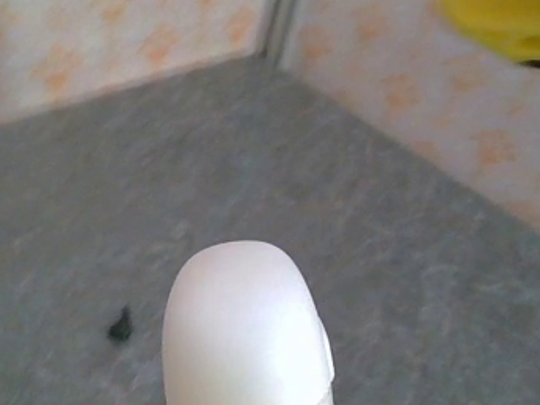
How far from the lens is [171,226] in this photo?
554mm

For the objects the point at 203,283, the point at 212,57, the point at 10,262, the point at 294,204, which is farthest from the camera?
the point at 212,57

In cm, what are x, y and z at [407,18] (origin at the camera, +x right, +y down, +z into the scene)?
(16.7, -22.4, 77.8)

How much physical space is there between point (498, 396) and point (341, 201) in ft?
0.819

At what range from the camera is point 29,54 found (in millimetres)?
613

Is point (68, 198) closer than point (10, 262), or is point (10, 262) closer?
point (10, 262)

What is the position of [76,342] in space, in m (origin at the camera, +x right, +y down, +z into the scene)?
(-0.139, 0.101, 0.432)

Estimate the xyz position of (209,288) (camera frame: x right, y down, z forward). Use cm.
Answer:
(-0.7, 1.0, 7.4)

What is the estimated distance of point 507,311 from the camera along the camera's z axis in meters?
0.580

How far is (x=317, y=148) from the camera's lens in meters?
0.724

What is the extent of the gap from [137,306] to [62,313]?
0.057 metres

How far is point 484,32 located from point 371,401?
0.351 meters

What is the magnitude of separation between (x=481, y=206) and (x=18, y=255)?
499 mm

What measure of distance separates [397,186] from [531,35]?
541 mm

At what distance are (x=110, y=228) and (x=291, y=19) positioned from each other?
464mm

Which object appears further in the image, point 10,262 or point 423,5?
point 423,5

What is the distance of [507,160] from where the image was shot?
2.477 feet

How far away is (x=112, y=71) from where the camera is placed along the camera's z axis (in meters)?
0.712

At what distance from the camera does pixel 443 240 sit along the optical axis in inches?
25.34

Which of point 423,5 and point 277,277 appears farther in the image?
point 423,5

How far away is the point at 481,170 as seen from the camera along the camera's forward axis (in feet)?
2.560

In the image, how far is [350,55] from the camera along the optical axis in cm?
84.4

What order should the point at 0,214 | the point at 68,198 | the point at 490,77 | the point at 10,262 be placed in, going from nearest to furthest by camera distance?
the point at 10,262
the point at 0,214
the point at 68,198
the point at 490,77
